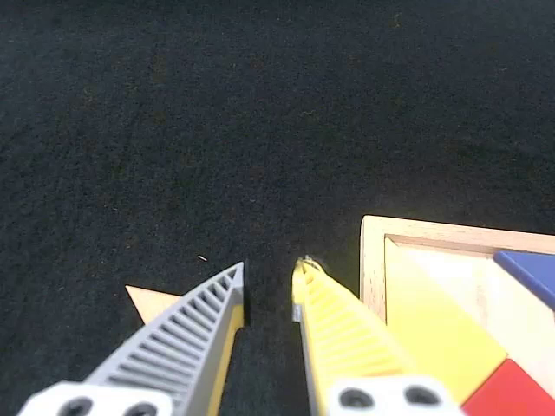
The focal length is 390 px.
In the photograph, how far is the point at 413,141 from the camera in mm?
222

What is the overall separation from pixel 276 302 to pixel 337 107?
12.5 cm

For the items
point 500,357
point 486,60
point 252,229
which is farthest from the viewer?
point 486,60

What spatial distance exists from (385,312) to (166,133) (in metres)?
0.154

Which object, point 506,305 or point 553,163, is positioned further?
point 553,163

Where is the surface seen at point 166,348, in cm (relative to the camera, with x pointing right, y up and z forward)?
(-2.3, -3.2, 8.8)

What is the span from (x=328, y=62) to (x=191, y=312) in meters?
0.205

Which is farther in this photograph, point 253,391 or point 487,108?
point 487,108

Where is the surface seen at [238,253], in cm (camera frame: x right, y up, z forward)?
(-1.5, -2.4, 19.1)

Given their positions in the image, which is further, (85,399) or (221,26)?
(221,26)

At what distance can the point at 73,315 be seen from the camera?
179 millimetres

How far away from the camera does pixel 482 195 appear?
202mm

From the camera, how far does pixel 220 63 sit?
26.2 cm

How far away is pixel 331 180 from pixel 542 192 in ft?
0.348

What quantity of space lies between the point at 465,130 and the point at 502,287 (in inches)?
3.62

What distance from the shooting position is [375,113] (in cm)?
23.4

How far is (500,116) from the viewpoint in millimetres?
228

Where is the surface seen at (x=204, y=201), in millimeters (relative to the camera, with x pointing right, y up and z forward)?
(-34, 1, 207)

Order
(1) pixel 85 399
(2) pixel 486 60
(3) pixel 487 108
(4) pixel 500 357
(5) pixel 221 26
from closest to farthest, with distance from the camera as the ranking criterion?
(1) pixel 85 399 < (4) pixel 500 357 < (3) pixel 487 108 < (2) pixel 486 60 < (5) pixel 221 26

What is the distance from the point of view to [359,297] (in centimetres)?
17.9

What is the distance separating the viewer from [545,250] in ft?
0.598

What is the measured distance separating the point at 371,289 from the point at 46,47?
269 mm

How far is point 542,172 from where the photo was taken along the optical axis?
207 mm
